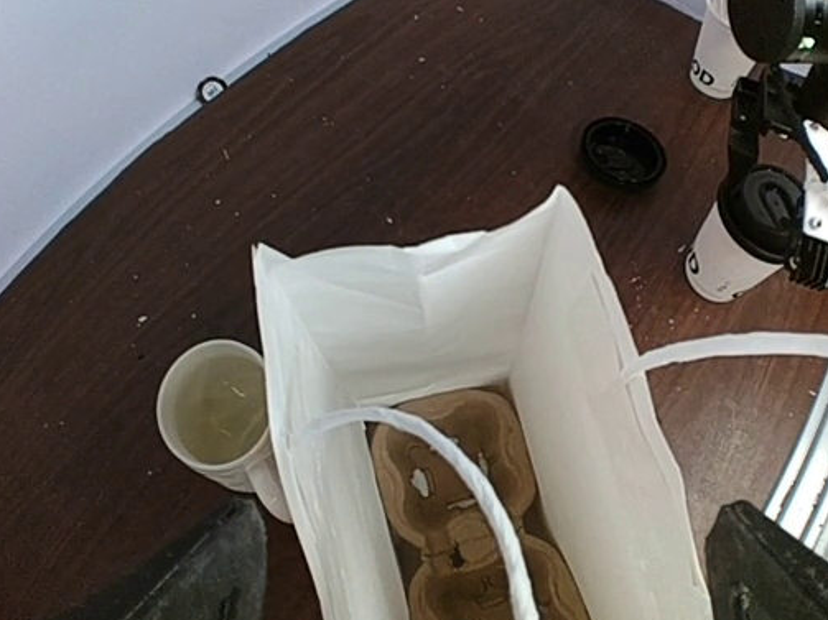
### width of the black lid at pixel (623,153)?
A: 88 mm
B: 40 mm
A: 88 mm

### What distance separates the black lid at pixel (623,153) from the camera?
A: 548 mm
B: 200 mm
C: 331 mm
A: 548 mm

### Judging from the image, how far is the black lid at pixel (623,153) from the cream handled mug at pixel (213,425)?
A: 453 mm
B: 297 mm
A: 453 mm

